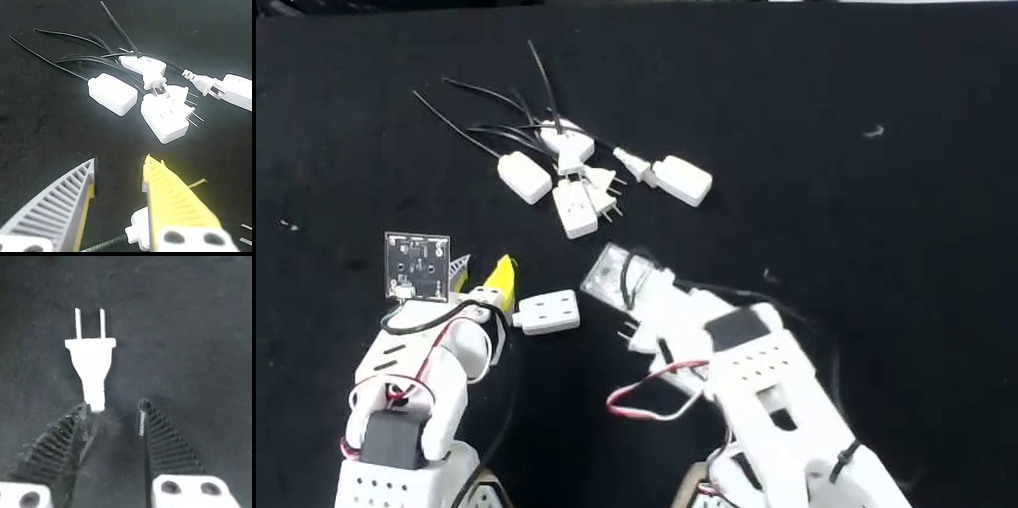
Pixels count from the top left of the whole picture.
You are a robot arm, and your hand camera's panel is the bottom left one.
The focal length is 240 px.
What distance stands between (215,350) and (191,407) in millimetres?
37

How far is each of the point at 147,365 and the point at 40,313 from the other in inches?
2.53

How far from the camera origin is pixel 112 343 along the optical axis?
4.75 inches

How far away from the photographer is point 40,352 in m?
0.12

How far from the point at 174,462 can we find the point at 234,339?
8.7cm

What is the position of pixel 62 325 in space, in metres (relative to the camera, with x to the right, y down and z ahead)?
(-0.033, -0.029, 0.123)

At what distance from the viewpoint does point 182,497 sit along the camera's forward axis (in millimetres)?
74

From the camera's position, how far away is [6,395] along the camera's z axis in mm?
128

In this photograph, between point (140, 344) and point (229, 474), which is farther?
point (229, 474)

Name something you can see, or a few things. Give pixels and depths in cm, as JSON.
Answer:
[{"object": "loose white plug", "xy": [90, 356], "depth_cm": 11.4}]

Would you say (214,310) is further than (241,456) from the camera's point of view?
No

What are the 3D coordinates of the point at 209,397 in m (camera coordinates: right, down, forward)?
(0.051, 0.010, 0.151)

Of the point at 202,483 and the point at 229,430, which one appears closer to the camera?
the point at 202,483

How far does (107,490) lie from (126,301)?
0.12 metres

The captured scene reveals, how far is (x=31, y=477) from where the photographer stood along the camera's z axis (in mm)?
79

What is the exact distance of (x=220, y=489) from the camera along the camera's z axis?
0.253 feet

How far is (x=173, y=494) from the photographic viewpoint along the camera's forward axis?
0.08m

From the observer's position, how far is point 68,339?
4.93 inches
